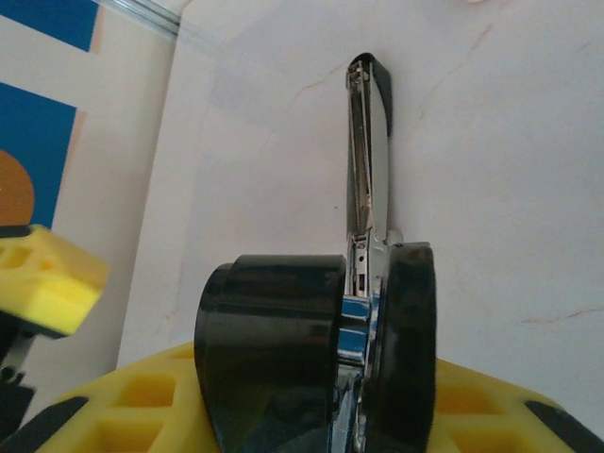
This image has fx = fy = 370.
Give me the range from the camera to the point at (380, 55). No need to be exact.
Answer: ~30 centimetres
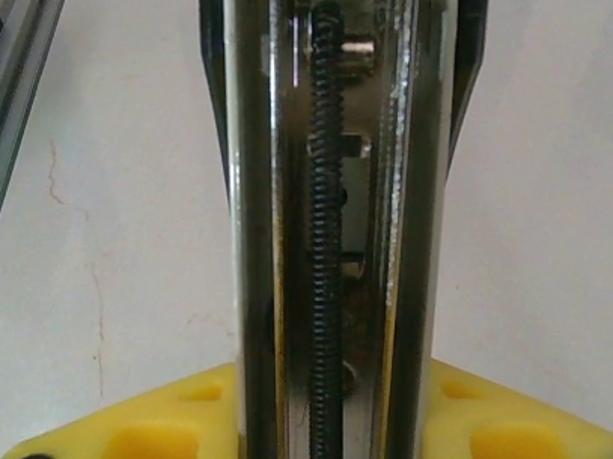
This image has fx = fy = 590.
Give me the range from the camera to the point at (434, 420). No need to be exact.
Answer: ~7 centimetres
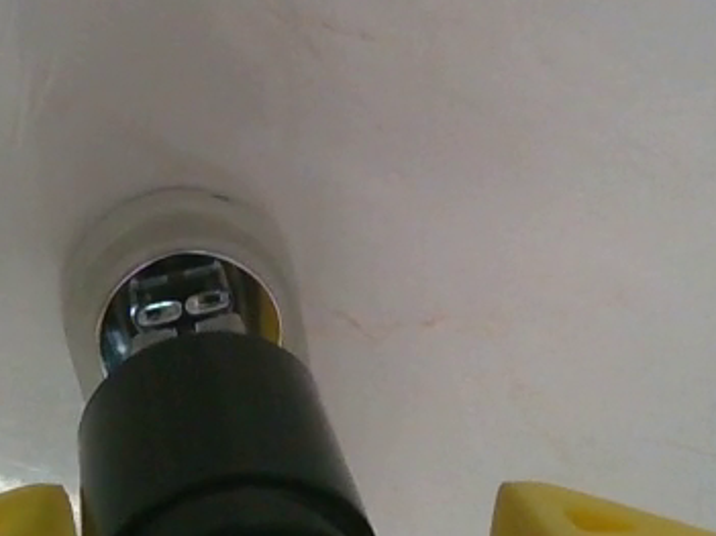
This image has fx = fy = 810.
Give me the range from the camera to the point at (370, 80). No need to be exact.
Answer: ~13 centimetres
